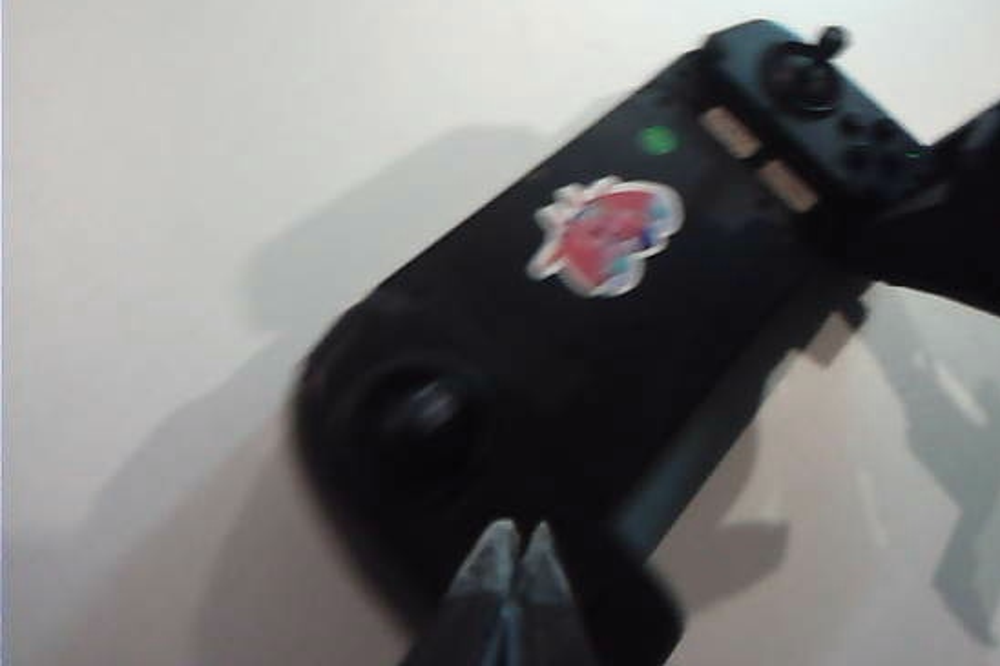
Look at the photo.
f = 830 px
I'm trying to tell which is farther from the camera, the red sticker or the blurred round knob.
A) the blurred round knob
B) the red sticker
B) the red sticker

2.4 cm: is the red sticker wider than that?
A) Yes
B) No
A) Yes

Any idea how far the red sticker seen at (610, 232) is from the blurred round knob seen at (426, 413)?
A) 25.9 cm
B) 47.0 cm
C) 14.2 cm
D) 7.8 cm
D) 7.8 cm

